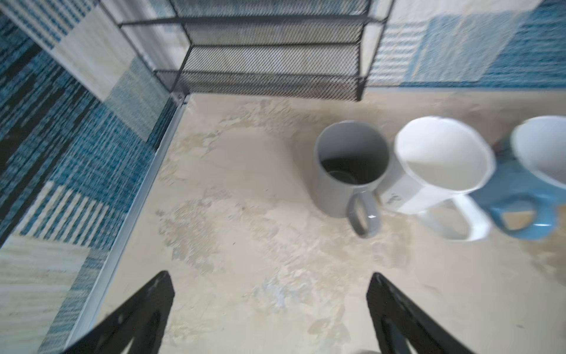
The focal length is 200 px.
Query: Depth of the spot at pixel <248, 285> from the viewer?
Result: ~267 millimetres
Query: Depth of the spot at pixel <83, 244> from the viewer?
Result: ~334 millimetres
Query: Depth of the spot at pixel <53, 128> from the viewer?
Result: ~287 millimetres
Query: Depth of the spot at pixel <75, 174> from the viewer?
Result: ~317 millimetres
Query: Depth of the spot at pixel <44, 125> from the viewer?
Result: ~278 millimetres
